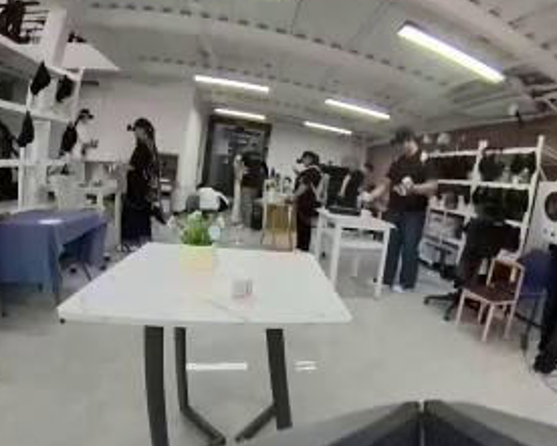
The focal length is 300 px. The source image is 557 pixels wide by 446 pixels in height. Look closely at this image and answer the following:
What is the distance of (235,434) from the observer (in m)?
1.20

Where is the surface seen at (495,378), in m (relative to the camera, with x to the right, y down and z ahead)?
(1.325, 1.029, 1.452)

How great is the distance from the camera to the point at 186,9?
3.58m

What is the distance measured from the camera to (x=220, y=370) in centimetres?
168.0

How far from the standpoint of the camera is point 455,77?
11.831 feet

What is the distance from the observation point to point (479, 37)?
2.43 meters

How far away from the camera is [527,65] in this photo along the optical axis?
2507 millimetres

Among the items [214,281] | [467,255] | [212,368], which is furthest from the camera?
[467,255]

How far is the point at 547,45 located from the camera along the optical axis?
6.466ft

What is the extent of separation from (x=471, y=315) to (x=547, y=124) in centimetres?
272.7

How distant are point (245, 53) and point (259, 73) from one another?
89.0 centimetres

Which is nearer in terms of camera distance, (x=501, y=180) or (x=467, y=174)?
(x=501, y=180)

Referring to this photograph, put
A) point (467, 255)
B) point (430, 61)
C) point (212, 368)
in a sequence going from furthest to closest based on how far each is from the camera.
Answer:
point (430, 61) → point (467, 255) → point (212, 368)

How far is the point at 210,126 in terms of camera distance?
6657 mm

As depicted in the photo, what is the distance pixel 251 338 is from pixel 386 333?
1022mm

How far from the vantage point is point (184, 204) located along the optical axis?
726.9 cm

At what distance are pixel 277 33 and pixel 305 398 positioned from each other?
13.426ft

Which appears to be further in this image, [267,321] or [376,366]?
[376,366]

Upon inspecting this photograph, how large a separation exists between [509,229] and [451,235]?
136.5 cm

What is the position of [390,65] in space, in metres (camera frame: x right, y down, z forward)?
(1.417, -2.292, 3.937)

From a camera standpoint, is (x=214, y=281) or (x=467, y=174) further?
(x=467, y=174)

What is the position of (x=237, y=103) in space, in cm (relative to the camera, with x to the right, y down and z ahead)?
(-90.5, -235.2, 630.3)

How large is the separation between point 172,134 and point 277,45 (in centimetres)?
324.0
